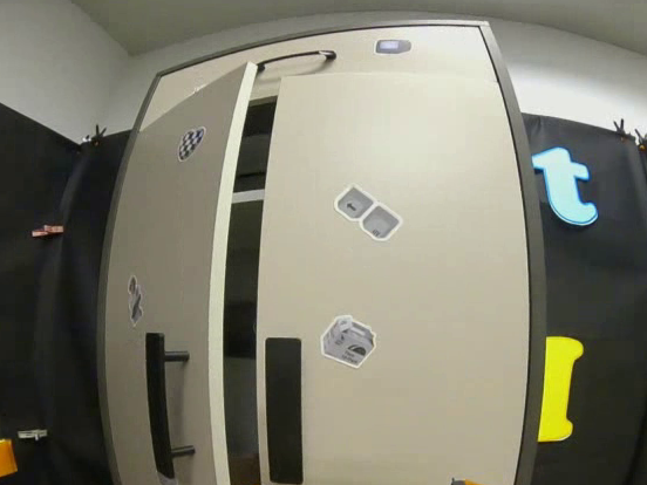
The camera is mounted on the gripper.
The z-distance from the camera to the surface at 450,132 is 37.7 cm.
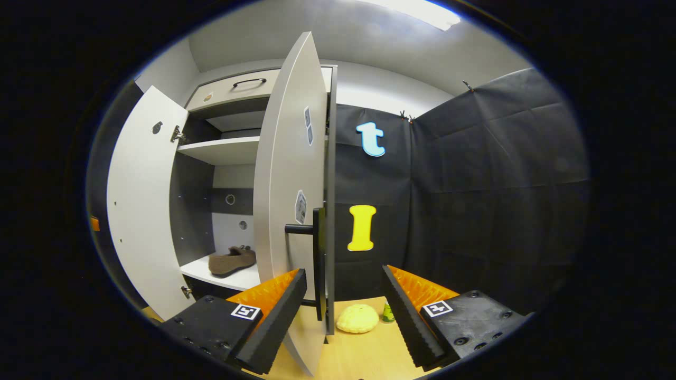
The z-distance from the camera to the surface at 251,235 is 60.2 cm.
